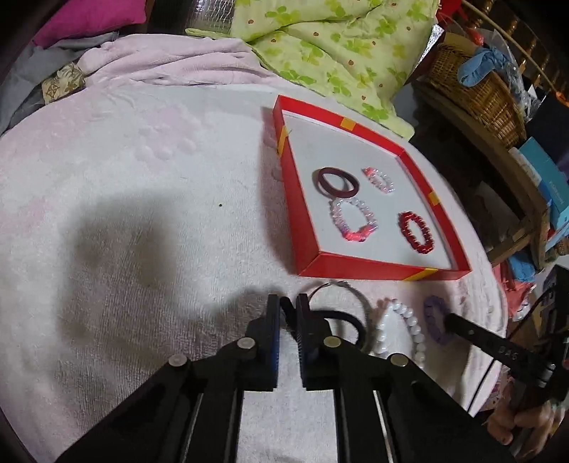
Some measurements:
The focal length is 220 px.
Locate a red tray with one point.
=> (309, 262)
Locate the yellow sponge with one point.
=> Not found.
